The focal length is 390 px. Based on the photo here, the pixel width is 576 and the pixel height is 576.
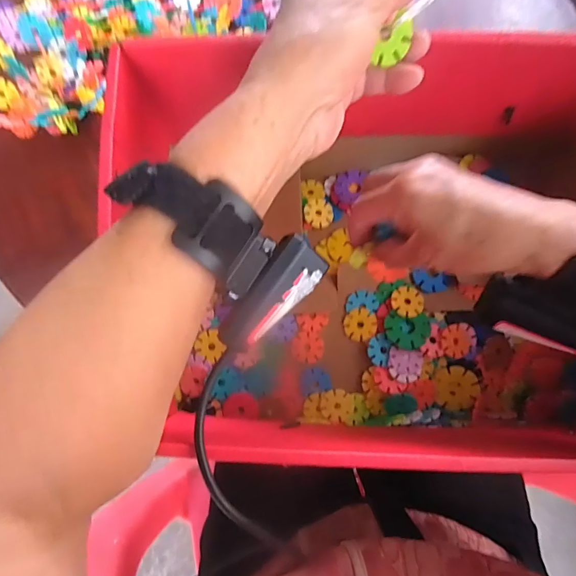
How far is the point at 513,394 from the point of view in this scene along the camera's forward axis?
1.217 ft

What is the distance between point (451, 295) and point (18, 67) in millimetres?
524

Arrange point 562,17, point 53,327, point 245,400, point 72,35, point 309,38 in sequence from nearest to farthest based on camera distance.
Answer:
1. point 53,327
2. point 309,38
3. point 245,400
4. point 72,35
5. point 562,17

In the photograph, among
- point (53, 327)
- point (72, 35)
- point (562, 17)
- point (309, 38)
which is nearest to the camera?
point (53, 327)

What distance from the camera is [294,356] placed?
1.234 ft

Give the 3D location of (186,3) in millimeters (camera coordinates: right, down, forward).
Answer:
(-114, -318, 457)

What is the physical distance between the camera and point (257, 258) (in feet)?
0.673

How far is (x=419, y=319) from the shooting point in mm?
376

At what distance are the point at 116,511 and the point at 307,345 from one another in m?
0.237

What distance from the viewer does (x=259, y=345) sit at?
375 millimetres

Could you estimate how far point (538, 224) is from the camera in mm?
213

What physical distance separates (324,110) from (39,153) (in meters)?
0.433

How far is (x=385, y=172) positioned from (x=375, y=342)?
0.170m

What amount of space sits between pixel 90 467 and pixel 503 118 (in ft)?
1.266

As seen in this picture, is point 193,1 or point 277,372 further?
point 193,1

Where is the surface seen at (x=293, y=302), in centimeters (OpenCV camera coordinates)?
(0.3, 0.9, 21.6)

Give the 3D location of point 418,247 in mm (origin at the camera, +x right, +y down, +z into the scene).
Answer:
(82, -24, 246)

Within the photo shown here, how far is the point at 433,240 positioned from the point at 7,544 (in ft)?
0.799

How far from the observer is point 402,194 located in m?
0.237

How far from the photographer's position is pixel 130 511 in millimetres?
362

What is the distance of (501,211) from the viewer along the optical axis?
21.9 centimetres

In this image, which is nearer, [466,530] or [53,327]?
[53,327]

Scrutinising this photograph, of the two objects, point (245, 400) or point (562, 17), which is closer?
point (245, 400)
